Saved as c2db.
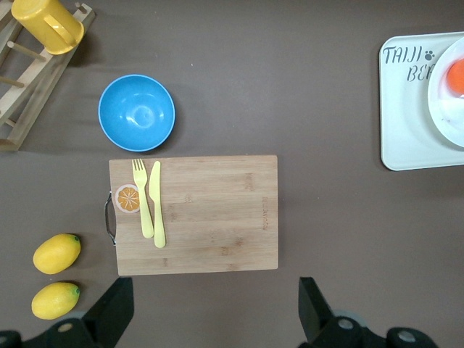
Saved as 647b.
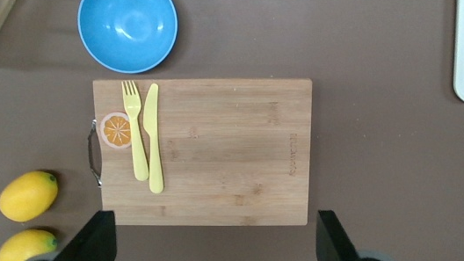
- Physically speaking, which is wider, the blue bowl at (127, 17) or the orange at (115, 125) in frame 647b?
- the blue bowl
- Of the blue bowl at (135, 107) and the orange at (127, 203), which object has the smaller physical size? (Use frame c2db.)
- the orange
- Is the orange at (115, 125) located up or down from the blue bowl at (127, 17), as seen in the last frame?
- down
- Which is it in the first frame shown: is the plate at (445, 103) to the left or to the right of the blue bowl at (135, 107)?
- right
